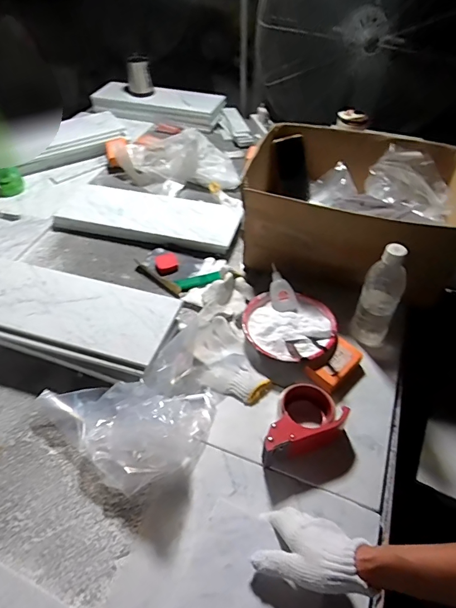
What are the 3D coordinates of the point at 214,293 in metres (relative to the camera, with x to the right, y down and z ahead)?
(-0.028, -0.023, 0.826)

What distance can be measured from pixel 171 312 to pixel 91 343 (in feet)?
0.484

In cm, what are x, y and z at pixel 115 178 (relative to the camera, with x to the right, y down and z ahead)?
(-33.9, -37.9, 120.2)

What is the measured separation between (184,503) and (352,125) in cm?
105.6

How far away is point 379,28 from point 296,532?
1624mm

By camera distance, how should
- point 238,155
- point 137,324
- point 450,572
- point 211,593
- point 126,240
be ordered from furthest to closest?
point 238,155, point 126,240, point 137,324, point 211,593, point 450,572

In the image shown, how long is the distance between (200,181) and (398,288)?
0.669 meters

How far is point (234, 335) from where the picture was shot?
0.754 meters

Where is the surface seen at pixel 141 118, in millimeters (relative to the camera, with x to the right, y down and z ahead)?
(-317, -678, 1457)

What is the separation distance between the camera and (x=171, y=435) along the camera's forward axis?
0.623 meters

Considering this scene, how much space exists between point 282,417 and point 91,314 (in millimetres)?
388

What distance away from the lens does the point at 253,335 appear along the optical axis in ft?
2.377

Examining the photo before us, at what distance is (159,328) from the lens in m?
0.705

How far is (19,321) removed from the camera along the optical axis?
2.338 ft

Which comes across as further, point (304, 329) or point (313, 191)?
point (313, 191)

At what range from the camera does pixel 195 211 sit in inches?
40.16

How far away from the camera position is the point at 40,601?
49.7 centimetres

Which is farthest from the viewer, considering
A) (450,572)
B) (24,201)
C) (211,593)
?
(24,201)

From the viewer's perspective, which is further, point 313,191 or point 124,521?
point 313,191

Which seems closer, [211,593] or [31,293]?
[211,593]

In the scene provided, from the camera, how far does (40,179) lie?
1187 millimetres

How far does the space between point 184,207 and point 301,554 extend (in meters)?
0.817

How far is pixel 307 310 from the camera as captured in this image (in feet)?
2.525
